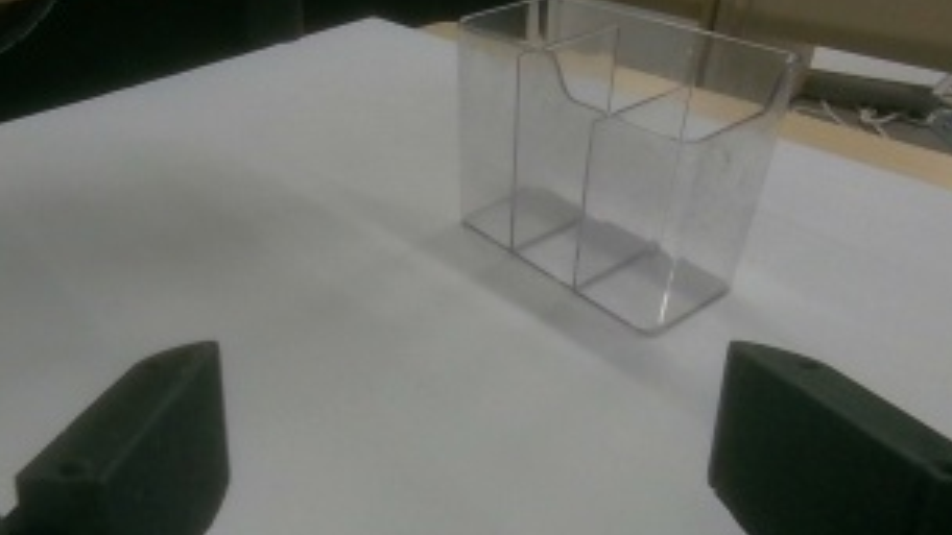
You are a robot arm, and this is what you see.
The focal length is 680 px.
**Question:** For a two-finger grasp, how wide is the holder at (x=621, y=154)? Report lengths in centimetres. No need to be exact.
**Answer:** I'd estimate 14 cm.

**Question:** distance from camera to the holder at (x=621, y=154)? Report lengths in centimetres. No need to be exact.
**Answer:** It's about 25 cm away.

